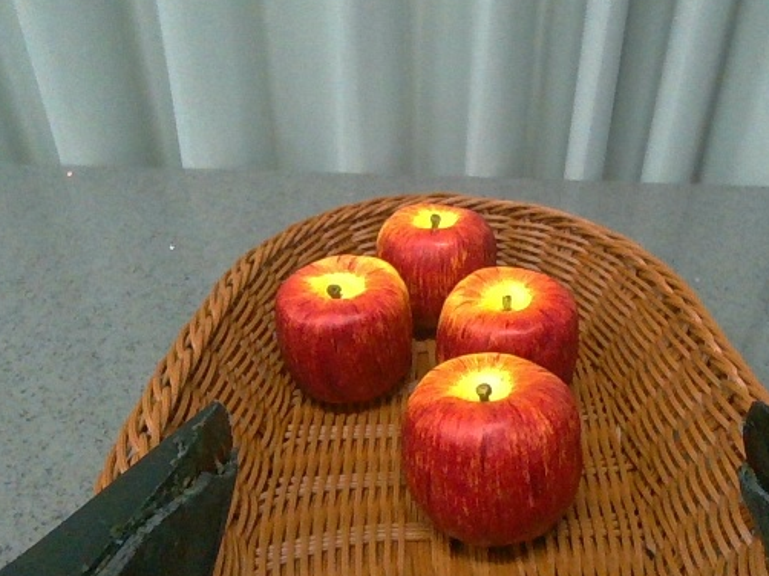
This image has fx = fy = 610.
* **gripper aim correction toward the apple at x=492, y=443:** right by 16mm / down by 84mm
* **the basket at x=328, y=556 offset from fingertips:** left by 45mm / down by 142mm / forward by 76mm
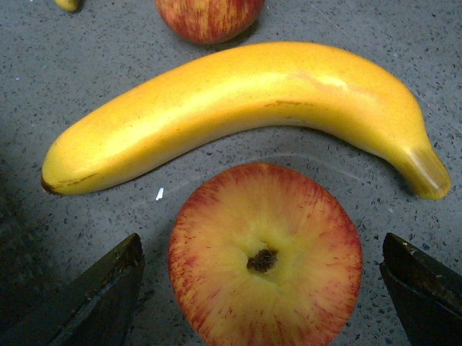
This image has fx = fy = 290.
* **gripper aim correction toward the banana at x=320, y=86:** right by 31mm / up by 41mm
